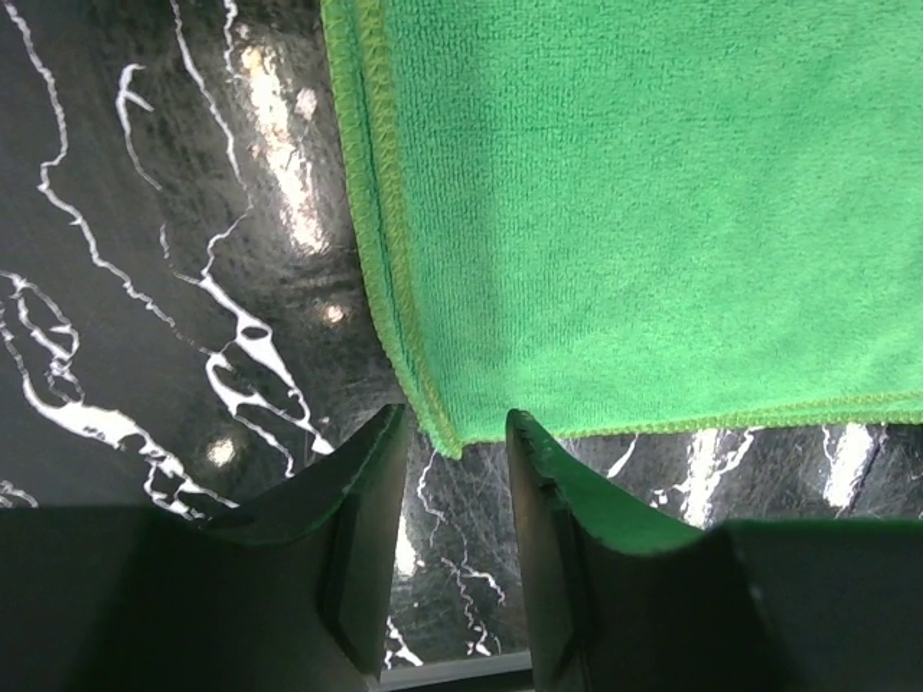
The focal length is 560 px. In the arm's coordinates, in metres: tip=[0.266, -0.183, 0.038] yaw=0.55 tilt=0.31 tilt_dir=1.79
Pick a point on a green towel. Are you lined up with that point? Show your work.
Green towel: pixel (639, 212)
Where the gripper would land: (448, 370)
Error right in the picture ≈ 0.049 m
Error up in the picture ≈ 0.049 m
Picture right, in the arm's axes = (cos(yaw), sin(yaw)) = (cos(0.55), sin(0.55)) = (0.853, 0.523)
Picture up, in the arm's axes = (-sin(yaw), cos(yaw)) = (-0.523, 0.853)
Move = error right * picture right + error up * picture up = 0.049 * (0.853, 0.523) + 0.049 * (-0.523, 0.853) = (0.016, 0.067) m
New position = tip + move = (0.266, -0.183) + (0.016, 0.067) = (0.282, -0.116) m
Distance to move = sqrt(0.016^2 + 0.067^2) = 0.069 m
Lined up (within 0.02 m)? 0.069 >= 0.02, so no
